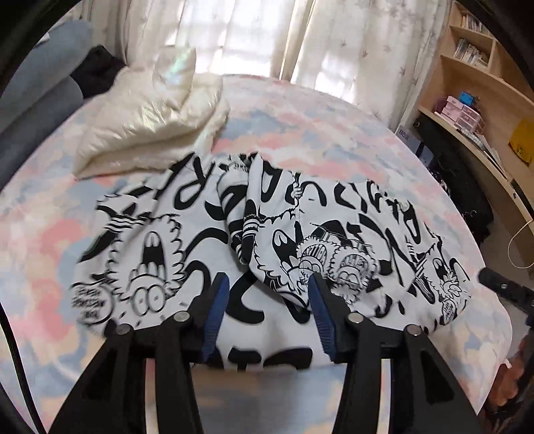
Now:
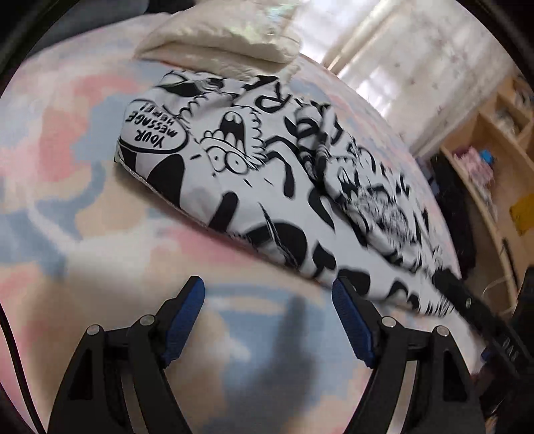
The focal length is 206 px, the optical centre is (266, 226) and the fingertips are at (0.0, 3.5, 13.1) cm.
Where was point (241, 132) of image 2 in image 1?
[161, 255]
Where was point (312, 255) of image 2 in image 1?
[230, 361]
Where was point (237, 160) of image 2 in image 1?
[157, 293]
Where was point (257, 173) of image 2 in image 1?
[174, 300]
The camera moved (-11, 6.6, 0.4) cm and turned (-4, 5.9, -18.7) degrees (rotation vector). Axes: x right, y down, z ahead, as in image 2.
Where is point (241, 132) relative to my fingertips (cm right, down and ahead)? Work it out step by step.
Same point in image 1: (161, 255)
Lens distortion: too large to triangulate
Depth by eye ~ 18.8 cm
Right of the camera ~ -2.4 cm
Down from the camera ~ -9.3 cm
Offset = (right, down, depth) - fingertips = (-2.4, -9.3, 18.8) - (0.0, 3.5, 13.1) = (-2.4, -12.8, 5.7) cm
Between the fingers? no
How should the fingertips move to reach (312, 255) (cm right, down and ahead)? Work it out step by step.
Same point in image 1: (230, 361)
Lens distortion: too large to triangulate
Depth by eye ~ 14.8 cm
Right of the camera ~ 3.4 cm
Down from the camera ~ 2.2 cm
Offset = (right, down, depth) - fingertips = (3.4, 2.2, 14.8) - (0.0, 3.5, 13.1) = (3.4, -1.3, 1.7) cm
Between the fingers? no
